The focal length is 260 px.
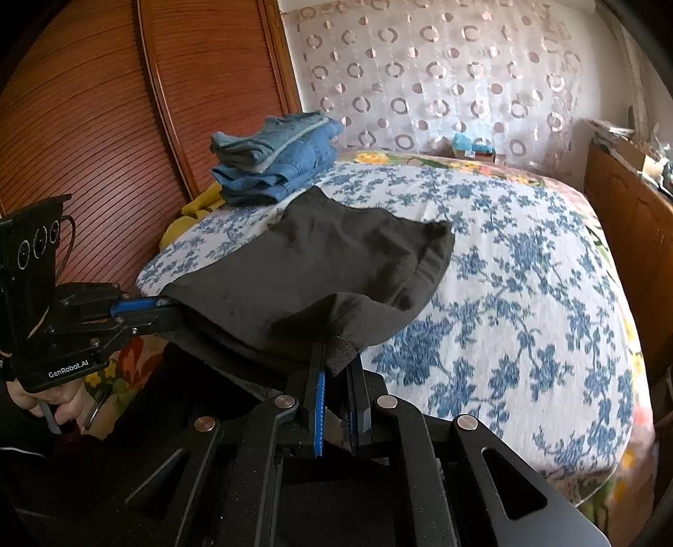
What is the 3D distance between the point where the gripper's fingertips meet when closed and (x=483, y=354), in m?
0.12

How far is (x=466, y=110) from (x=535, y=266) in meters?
1.88

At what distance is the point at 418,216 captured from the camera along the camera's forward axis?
0.33m

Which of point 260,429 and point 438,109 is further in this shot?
point 438,109

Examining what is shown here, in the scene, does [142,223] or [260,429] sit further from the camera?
[142,223]

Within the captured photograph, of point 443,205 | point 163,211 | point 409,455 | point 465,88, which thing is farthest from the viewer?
point 465,88

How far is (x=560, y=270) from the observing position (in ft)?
0.69

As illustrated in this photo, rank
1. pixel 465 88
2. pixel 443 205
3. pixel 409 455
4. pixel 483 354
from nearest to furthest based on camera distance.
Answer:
pixel 409 455 → pixel 483 354 → pixel 443 205 → pixel 465 88

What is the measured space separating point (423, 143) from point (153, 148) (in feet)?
6.01

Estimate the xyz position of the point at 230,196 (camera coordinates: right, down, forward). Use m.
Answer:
(-0.191, -0.175, 0.439)

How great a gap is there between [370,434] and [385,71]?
7.146 ft

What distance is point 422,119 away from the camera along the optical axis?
160.0cm

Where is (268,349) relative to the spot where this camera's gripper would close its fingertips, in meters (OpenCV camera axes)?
(-0.039, -0.003, 0.019)

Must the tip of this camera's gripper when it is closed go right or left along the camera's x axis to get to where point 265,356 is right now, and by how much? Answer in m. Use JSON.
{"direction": "left", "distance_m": 0.041}

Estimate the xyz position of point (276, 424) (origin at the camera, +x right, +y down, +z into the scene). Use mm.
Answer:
(-16, 38, 68)

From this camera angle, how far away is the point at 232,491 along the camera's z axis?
0.04 metres

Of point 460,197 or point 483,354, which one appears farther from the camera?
point 460,197

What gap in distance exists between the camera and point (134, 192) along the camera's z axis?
60.8 centimetres

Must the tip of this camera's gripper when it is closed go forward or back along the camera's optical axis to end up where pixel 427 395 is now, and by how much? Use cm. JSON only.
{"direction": "forward", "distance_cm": 3.3}

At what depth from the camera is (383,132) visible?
1.81 meters

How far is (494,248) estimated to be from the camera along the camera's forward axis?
0.835 ft

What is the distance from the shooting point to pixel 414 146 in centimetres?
178.2

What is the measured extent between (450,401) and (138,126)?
3.247 feet

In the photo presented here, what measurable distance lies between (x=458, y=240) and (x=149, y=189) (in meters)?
0.87

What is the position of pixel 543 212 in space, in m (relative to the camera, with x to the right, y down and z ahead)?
(0.318, -0.120, 0.293)

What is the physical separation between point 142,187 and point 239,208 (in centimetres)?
49.7

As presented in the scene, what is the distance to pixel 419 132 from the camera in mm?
1682
